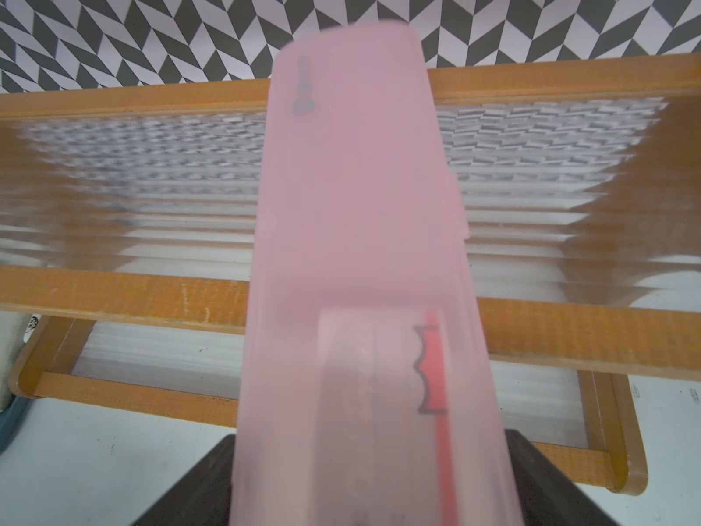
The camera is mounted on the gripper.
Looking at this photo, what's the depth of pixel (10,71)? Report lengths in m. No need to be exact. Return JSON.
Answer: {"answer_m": 0.30}
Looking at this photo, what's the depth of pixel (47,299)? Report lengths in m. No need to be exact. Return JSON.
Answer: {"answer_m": 0.12}
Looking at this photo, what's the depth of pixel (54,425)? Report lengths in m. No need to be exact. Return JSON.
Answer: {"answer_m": 0.26}
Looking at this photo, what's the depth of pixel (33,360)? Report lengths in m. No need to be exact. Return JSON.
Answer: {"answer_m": 0.26}
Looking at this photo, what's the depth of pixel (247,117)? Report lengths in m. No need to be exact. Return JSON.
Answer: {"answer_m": 0.16}
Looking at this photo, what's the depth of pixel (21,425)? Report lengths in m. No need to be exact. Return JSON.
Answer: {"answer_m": 0.26}
